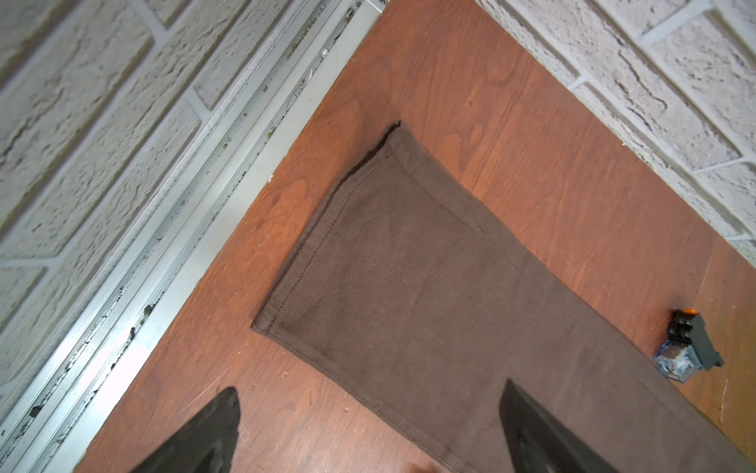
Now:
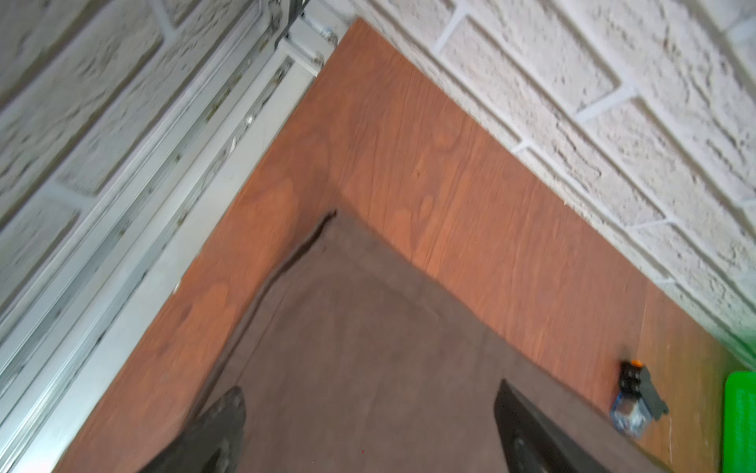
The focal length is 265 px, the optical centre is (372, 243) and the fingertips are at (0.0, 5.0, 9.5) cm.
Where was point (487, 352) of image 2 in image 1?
[526, 274]
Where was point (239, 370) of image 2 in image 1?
[315, 247]
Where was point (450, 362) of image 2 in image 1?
[490, 275]
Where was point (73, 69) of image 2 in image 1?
out of view
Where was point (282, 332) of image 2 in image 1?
[348, 224]
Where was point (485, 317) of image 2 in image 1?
[527, 242]
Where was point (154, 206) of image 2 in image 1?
[249, 124]
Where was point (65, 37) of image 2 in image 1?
out of view
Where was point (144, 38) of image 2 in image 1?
out of view
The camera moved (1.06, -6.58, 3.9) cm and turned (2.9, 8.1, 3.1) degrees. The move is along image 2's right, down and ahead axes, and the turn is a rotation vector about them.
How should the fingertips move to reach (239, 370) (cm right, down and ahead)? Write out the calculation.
Match in image 1: (315, 247)
Lens distortion: small, but non-square pixels can throw off triangulation
Depth by eye ≈ 19.4 cm
Right of the camera ≈ -9.7 cm
Down from the camera ≈ 8.7 cm
From the fingertips = (right, down, depth) - fingertips = (-9.7, 8.7, 19.4) - (0.0, 5.0, 9.5) = (-9.7, 3.7, 9.9) cm
Between the fingers? no
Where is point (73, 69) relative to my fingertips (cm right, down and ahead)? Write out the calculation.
Match in image 1: out of view, so can't triangulate
Depth by eye ≈ 13.9 cm
Right of the camera ≈ -15.7 cm
Down from the camera ≈ -8.6 cm
From the fingertips = (right, down, depth) - fingertips = (-15.7, -8.6, 13.9) - (0.0, 5.0, 9.5) = (-15.7, -13.6, 4.4) cm
Between the fingers? no
